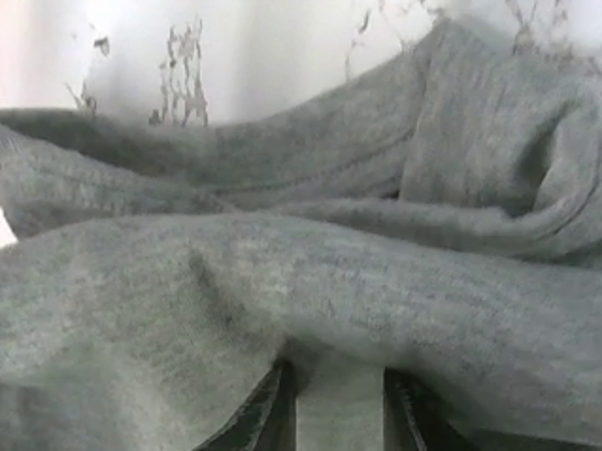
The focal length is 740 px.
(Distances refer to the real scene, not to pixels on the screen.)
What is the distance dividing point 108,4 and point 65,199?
69mm

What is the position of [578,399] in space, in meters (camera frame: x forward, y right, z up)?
(0.122, 0.048, -0.030)

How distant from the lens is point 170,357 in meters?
0.16

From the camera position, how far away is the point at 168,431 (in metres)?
0.17

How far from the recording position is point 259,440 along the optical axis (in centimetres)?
10.6

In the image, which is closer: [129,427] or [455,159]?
[455,159]

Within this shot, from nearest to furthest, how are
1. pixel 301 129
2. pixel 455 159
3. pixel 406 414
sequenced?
pixel 406 414 < pixel 455 159 < pixel 301 129

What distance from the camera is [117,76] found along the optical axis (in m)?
0.21

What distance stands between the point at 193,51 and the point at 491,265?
0.10 m

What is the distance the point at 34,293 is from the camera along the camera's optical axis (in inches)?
6.39

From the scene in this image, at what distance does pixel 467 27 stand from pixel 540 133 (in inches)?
1.14

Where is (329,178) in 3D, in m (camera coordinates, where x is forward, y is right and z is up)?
(0.163, 0.006, 0.010)

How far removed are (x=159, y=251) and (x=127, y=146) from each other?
3.9 centimetres

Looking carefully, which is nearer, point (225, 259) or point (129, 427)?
point (225, 259)

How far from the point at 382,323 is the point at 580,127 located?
49 millimetres

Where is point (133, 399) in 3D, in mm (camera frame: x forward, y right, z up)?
(169, -38, -40)

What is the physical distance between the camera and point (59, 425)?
18.6cm

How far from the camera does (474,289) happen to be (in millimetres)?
128

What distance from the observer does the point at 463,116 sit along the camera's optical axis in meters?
0.14

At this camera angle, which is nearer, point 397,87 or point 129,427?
point 397,87

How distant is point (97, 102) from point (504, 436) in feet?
0.48

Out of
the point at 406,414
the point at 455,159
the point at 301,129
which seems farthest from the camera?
the point at 301,129

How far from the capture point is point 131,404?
170 millimetres
